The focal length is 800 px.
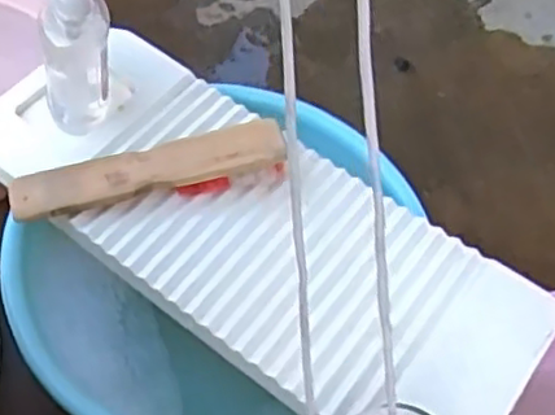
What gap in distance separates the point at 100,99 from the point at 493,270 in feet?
1.106

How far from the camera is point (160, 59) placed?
0.704 meters

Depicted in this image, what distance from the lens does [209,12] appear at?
0.951 metres

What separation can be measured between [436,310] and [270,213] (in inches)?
5.50

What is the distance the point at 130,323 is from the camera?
2.081ft

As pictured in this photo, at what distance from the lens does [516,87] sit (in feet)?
3.121

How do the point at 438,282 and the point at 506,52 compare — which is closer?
the point at 438,282

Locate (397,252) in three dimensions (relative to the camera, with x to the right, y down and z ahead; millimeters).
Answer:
(89, 33, 634)

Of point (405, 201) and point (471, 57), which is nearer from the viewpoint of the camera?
point (405, 201)

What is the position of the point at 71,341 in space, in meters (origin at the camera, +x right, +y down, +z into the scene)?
(-0.156, 0.102, 0.598)

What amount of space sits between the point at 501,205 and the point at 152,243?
0.392 meters

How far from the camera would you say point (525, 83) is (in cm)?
96.1

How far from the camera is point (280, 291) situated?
0.597 metres

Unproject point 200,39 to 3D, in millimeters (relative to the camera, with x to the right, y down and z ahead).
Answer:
(-90, -196, 929)

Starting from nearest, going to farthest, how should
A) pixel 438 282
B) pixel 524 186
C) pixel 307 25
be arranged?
pixel 438 282 < pixel 524 186 < pixel 307 25

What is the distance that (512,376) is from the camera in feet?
1.899

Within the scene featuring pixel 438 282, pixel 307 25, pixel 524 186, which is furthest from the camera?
pixel 307 25

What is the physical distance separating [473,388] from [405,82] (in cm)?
44.4

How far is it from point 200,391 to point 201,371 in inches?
0.70

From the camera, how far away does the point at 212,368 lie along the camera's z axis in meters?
0.638

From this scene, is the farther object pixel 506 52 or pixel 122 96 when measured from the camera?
pixel 506 52

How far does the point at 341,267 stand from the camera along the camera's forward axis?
620 millimetres
